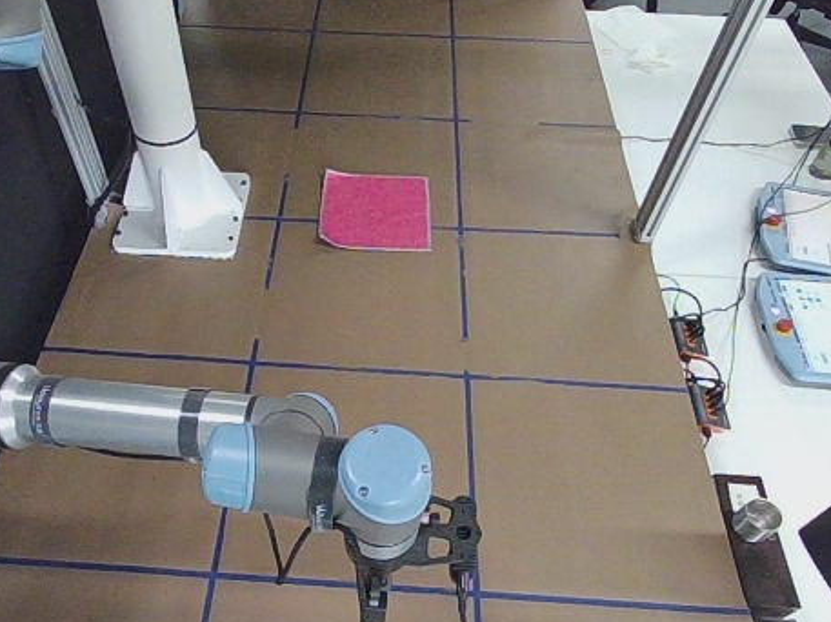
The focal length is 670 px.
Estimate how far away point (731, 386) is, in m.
1.325
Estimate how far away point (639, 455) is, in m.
1.140
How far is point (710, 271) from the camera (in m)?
1.529
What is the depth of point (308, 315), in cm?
131.9
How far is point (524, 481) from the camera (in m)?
1.118
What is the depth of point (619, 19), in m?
2.170
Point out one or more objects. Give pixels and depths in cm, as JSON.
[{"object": "white pedestal column", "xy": [140, 24], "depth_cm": 108.4}, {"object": "small metal cup", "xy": [753, 521], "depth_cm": 108.1}, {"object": "black metal plate", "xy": [764, 571], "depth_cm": 106.3}]
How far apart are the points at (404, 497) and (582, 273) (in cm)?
102.9
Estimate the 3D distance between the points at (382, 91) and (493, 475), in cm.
114.0
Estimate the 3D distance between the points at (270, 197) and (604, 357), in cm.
80.0
